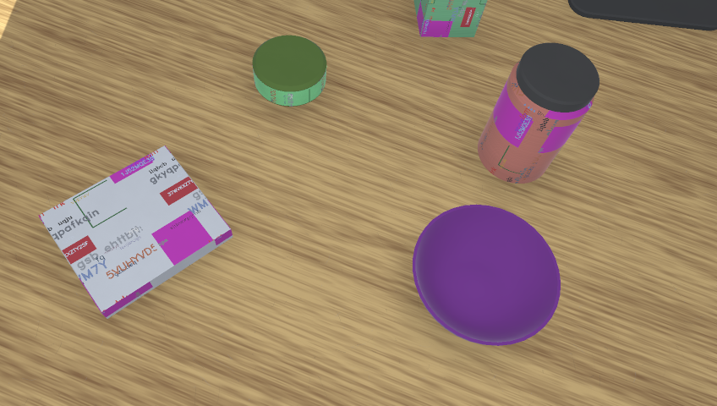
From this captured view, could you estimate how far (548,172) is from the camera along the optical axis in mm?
648

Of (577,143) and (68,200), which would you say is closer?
(68,200)

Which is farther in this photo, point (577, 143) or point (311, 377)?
point (577, 143)

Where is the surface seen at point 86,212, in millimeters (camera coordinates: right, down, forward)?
(-265, 9, 552)

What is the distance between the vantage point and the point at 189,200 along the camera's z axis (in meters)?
0.57

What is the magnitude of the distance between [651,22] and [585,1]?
0.309ft

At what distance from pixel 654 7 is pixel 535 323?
52.7 centimetres

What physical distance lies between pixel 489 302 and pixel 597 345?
11.2 centimetres

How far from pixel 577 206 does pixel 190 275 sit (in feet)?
1.37

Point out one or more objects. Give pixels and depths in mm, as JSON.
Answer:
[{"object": "jar", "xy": [537, 112], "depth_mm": 528}, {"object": "can", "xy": [289, 70], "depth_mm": 641}, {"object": "box", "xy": [135, 230], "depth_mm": 547}, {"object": "bowl", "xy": [486, 275], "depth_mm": 575}]

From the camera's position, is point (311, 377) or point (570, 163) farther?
point (570, 163)

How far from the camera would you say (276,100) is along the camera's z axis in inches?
25.51

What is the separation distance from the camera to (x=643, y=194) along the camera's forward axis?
2.112 ft

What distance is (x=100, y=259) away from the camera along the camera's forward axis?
53.0cm

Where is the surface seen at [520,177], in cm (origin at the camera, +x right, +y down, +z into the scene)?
(17.6, -2.8, 61.7)

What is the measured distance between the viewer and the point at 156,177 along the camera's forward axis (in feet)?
1.89

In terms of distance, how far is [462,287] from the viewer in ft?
1.86

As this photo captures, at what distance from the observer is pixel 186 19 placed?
71.1 cm
